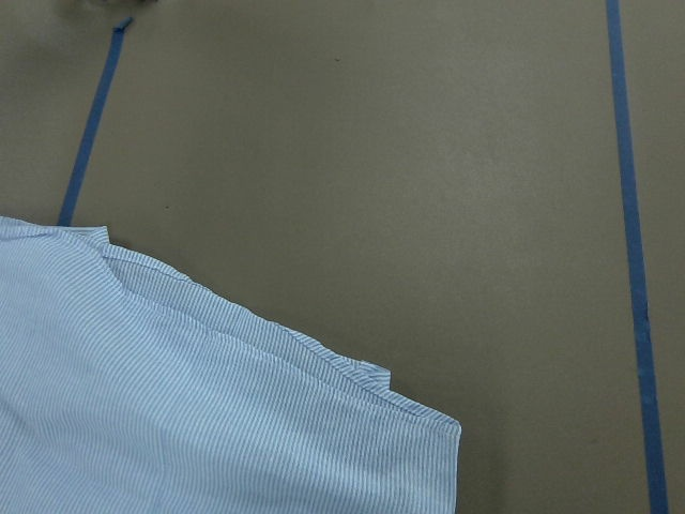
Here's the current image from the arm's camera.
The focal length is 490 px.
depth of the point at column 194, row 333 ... 32.2 centimetres
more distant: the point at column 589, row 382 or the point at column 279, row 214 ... the point at column 279, row 214
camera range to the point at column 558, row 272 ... 32.6 centimetres
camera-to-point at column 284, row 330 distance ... 31.8 centimetres
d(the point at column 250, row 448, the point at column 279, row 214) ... 15.4 centimetres
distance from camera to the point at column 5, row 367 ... 32.0 centimetres
